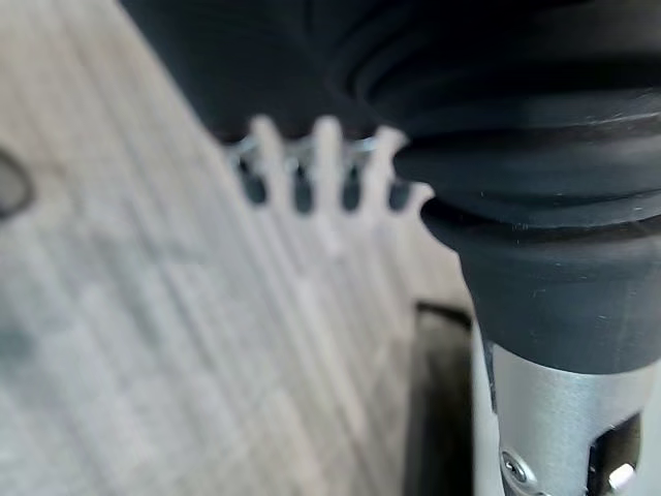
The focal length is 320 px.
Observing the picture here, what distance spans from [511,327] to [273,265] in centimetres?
38.6

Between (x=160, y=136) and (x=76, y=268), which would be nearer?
(x=76, y=268)

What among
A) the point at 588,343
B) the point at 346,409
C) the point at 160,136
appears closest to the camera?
the point at 588,343

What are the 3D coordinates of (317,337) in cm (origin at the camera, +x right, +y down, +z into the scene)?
(-3.1, 10.8, 49.4)

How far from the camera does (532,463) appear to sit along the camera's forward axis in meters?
0.110

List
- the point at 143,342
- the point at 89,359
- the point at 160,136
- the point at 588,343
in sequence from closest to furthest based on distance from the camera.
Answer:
the point at 588,343, the point at 89,359, the point at 143,342, the point at 160,136

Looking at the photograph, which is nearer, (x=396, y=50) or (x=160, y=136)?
(x=396, y=50)

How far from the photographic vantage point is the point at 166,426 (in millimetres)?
342

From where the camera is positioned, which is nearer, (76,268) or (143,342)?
(76,268)

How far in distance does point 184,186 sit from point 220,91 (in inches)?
12.81

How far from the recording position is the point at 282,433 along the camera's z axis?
43.8 centimetres

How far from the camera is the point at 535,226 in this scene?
0.071 m

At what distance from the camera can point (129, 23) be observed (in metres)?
0.355

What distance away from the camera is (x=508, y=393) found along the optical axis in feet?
0.344

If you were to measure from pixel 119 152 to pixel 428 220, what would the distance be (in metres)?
0.367

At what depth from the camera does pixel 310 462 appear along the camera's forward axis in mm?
466

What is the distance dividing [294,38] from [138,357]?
35.3 centimetres

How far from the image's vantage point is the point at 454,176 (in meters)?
0.071

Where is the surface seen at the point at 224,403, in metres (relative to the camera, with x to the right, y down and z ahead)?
(-0.135, 0.164, 0.388)

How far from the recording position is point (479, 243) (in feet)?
0.256

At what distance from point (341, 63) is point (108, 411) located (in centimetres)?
37.1

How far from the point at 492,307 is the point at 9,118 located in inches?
16.11

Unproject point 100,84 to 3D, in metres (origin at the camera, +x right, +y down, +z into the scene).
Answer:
(-0.243, -0.187, 0.332)
